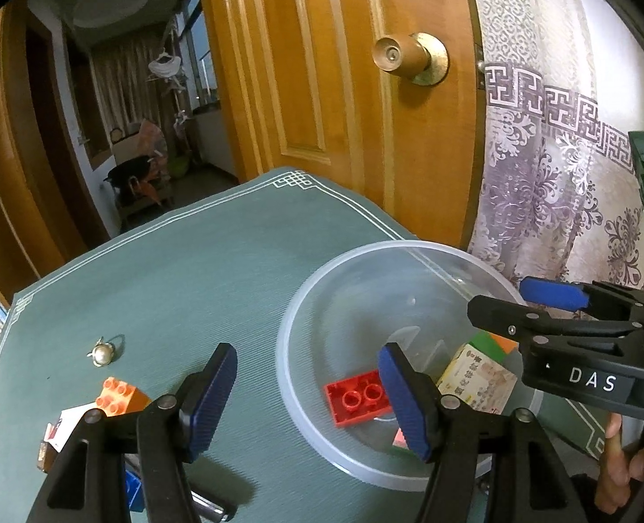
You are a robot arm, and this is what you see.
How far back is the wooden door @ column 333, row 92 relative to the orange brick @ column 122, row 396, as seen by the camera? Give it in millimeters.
275
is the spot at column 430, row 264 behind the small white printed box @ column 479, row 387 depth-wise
Yes.
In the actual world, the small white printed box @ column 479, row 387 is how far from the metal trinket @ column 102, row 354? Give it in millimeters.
347
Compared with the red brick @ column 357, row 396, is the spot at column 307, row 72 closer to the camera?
No.
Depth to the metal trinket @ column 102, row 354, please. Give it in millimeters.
208
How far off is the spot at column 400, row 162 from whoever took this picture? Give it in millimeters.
375
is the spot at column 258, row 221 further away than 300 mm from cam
Yes.
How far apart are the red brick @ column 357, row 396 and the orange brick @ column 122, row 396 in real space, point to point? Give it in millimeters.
168
